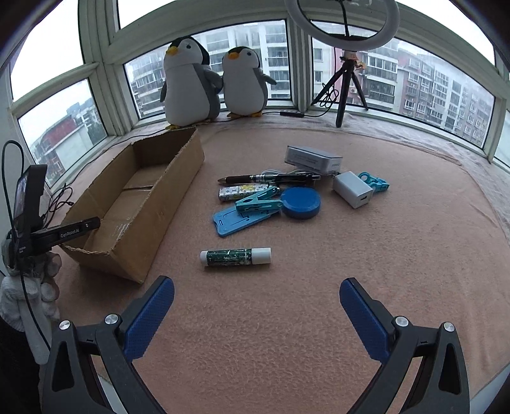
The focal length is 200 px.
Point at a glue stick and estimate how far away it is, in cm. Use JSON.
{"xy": [243, 256], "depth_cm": 18.6}
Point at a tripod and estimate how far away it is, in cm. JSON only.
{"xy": [347, 69], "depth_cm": 36.6}
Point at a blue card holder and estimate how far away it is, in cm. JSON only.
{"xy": [229, 220], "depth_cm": 23.3}
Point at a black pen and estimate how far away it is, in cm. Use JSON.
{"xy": [298, 177], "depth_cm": 24.9}
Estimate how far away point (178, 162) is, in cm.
24.1
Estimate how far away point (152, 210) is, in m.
0.19
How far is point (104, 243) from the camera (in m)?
0.23
